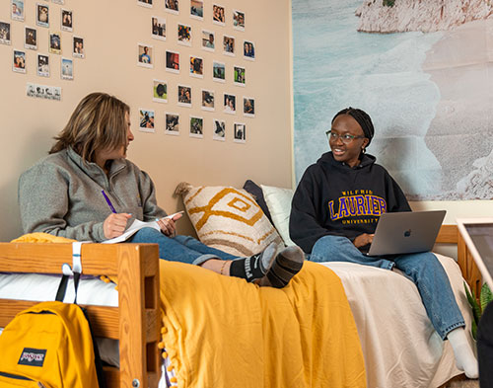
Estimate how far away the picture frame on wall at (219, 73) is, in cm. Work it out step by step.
Endpoints: (219, 62), (218, 81)
Physical size ≈ 9.1 cm
Size in the image = √((219 − 218)² + (81 − 62)²) = 19 px
Focal length ≈ 600 px
Distance = focal length × physical size ÷ size in the image = 600 × 9.1 ÷ 19 = 287.4 cm
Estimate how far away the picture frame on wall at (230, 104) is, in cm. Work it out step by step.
Endpoints: (229, 94), (229, 113)
Physical size ≈ 9.6 cm
Size in the image = 113 − 94 = 19 px
Distance = focal length × physical size ÷ size in the image = 600 × 9.6 ÷ 19 = 303.2 cm
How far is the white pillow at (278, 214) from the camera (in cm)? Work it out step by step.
Endpoints: (285, 188), (287, 245)
Physical size ≈ 27.9 cm
Size in the image = √((287 − 285)² + (245 − 188)²) = 57 px
Distance = focal length × physical size ÷ size in the image = 600 × 27.9 ÷ 57 = 293.7 cm
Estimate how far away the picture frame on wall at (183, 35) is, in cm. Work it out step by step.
Endpoints: (185, 25), (185, 44)
Physical size ≈ 9.3 cm
Size in the image = 44 − 25 = 19 px
Distance = focal length × physical size ÷ size in the image = 600 × 9.3 ÷ 19 = 293.7 cm
